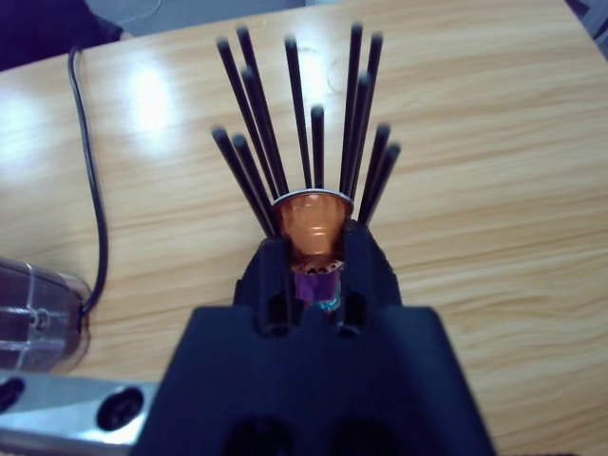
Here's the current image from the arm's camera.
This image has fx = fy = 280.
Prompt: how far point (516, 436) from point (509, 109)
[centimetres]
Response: around 32 centimetres

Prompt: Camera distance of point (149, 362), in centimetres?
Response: around 24 centimetres

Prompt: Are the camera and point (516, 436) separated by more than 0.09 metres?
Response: yes

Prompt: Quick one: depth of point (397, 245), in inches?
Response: around 11 inches

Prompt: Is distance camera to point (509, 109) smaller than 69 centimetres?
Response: yes

